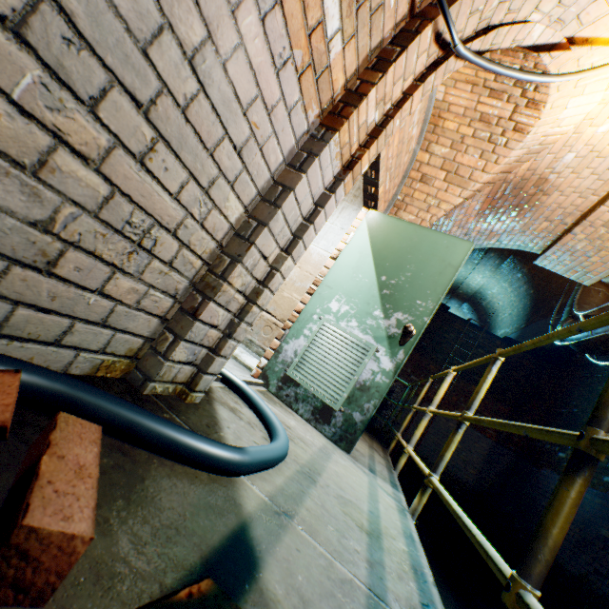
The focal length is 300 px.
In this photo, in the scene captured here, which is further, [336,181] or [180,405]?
[336,181]

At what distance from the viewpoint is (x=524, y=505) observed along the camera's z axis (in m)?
6.43

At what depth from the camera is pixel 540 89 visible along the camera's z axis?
236 cm

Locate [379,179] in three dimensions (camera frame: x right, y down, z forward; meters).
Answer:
(0.67, -1.12, 2.73)

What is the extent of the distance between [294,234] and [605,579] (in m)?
6.33

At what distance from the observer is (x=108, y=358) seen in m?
1.08

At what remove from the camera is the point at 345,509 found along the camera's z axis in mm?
1356

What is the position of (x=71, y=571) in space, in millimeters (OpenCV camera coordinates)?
(-352, 404, 461)

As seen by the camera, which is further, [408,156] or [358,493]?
[408,156]

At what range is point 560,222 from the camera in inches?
161

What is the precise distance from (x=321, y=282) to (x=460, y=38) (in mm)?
2030

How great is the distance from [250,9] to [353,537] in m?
1.76

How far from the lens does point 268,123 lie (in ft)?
3.69

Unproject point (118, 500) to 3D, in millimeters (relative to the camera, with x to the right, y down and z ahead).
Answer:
(-388, 409, 634)

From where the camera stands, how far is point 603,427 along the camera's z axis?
87 centimetres

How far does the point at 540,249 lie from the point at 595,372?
13.5 feet

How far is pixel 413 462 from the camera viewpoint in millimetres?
8242

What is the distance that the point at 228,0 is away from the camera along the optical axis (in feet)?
2.59

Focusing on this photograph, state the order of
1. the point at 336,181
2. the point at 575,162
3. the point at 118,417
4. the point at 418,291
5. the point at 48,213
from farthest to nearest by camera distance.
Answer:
the point at 575,162 → the point at 418,291 → the point at 336,181 → the point at 118,417 → the point at 48,213

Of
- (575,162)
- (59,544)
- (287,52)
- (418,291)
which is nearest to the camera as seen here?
(59,544)

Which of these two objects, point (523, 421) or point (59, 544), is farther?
point (523, 421)

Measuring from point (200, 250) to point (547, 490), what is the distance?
8142mm

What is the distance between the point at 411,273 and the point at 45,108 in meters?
2.66
